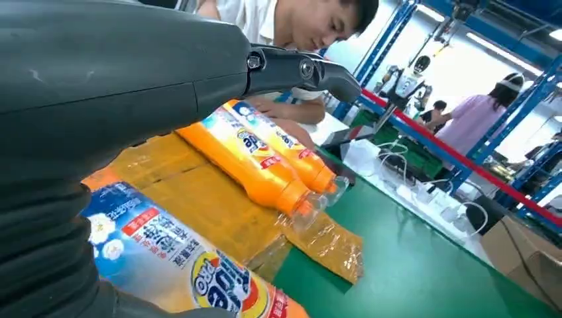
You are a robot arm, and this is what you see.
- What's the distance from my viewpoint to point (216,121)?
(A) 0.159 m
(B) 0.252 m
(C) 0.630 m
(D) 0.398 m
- (D) 0.398 m
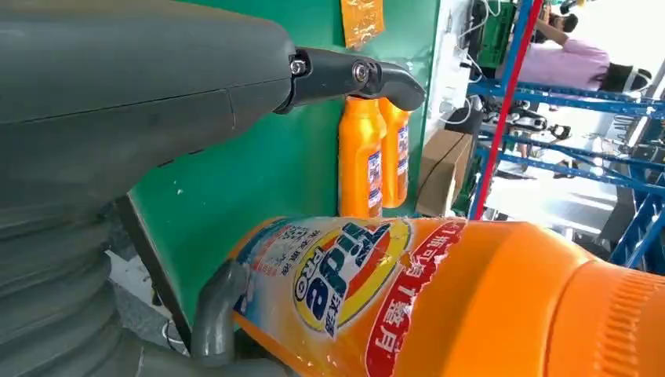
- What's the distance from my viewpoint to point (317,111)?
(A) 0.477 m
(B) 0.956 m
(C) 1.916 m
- (A) 0.477 m
